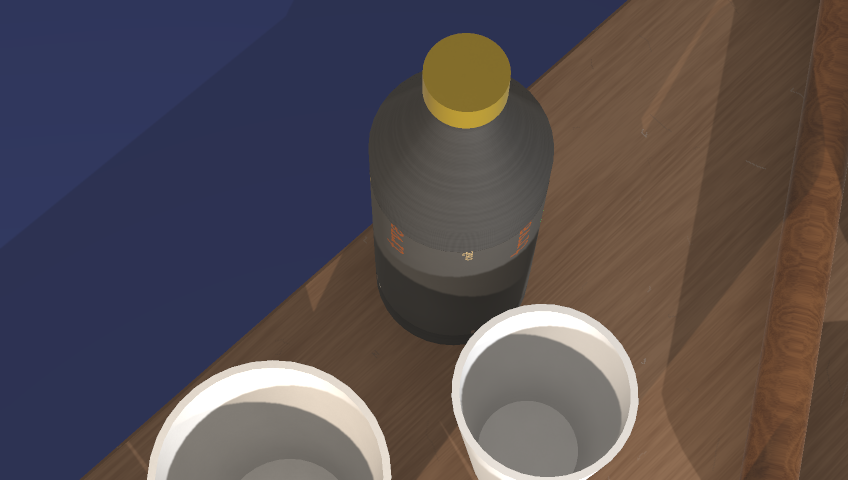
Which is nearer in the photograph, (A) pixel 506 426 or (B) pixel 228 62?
(A) pixel 506 426

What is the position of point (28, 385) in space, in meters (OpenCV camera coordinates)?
(-0.350, 0.129, 1.382)

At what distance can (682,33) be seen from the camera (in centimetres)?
76.4

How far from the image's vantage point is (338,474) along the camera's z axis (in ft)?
2.212

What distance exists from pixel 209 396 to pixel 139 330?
0.817 meters

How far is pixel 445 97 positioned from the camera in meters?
0.527

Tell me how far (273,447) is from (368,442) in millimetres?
79

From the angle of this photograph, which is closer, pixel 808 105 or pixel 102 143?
pixel 808 105

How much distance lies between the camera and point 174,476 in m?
0.607

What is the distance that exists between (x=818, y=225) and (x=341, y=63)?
2.797ft

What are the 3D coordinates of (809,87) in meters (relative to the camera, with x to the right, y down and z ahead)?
(0.181, -0.072, 0.734)

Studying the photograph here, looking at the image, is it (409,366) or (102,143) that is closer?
(409,366)

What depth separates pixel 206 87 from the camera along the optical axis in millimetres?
1488

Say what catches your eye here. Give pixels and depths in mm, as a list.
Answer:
- bottle (457,190): 562 mm

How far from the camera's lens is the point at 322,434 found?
0.648m

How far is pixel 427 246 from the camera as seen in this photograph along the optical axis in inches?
23.41

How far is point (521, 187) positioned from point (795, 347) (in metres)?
0.179

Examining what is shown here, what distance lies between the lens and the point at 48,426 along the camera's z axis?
136.9 cm
